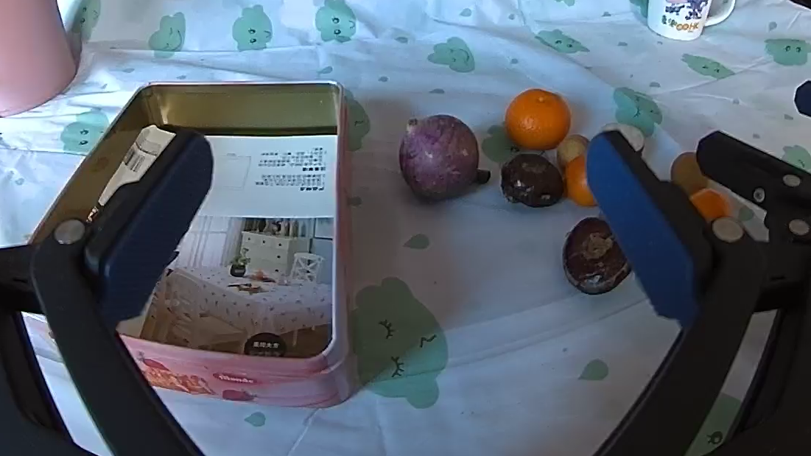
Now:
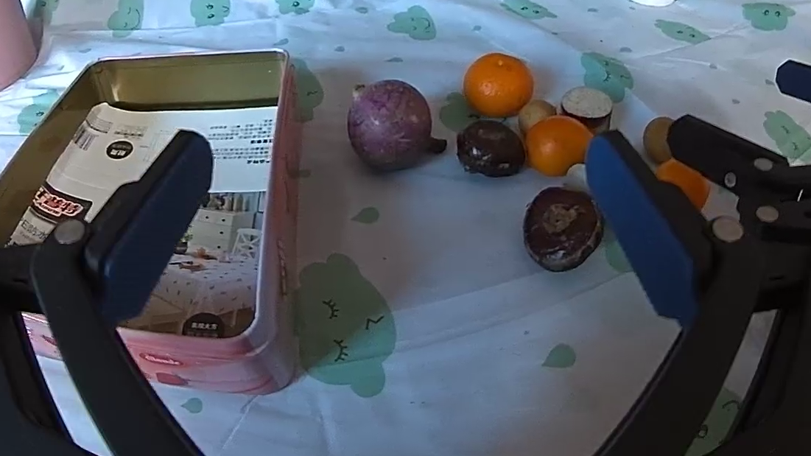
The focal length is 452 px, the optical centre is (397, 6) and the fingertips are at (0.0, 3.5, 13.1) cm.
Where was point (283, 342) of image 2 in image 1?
[348, 360]
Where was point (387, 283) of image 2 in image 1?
[439, 305]
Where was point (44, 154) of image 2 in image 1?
[96, 175]
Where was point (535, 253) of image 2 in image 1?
[574, 277]
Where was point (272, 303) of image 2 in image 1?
[345, 327]
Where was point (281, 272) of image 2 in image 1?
[347, 297]
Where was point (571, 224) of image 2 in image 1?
[607, 252]
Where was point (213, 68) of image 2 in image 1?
[265, 96]
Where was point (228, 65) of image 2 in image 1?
[280, 95]
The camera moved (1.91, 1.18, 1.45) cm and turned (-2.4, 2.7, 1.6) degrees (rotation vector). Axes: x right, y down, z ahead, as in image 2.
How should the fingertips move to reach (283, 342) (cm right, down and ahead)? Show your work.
Same point in image 1: (348, 360)
Lens distortion: too large to triangulate
Depth by eye ≈ 12.1 cm
Right of the camera ≈ -4.0 cm
Down from the camera ≈ 11.7 cm
Offset = (right, down, depth) − fingertips = (-4.0, 11.7, 12.1) − (0.0, 3.5, 13.1) = (-4.0, 8.2, -1.0) cm
Between the fingers? no
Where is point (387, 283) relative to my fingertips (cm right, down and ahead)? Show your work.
Same point in image 1: (439, 305)
Lens distortion: too large to triangulate
Depth by eye ≈ 17.0 cm
Right of the camera ≈ -0.4 cm
Down from the camera ≈ 12.1 cm
Offset = (right, down, depth) − fingertips = (-0.4, 12.1, 17.0) − (0.0, 3.5, 13.1) = (-0.4, 8.6, 3.9) cm
Between the fingers? no
